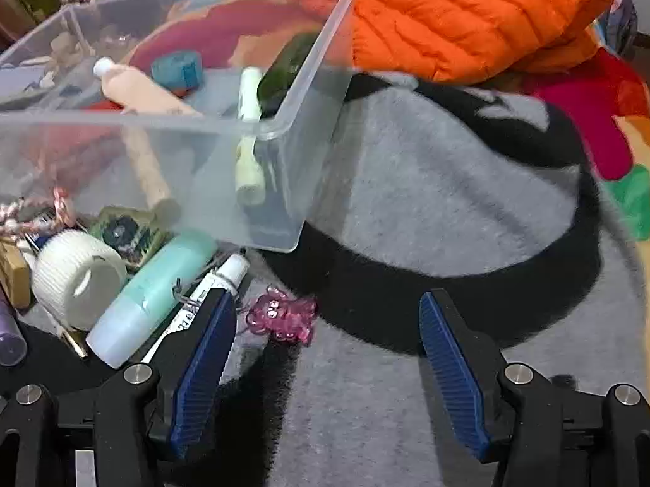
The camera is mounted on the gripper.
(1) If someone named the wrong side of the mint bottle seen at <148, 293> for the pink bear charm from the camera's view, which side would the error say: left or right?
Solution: left
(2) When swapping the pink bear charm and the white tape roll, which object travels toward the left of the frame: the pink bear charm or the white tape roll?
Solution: the pink bear charm
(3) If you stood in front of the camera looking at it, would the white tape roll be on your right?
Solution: yes
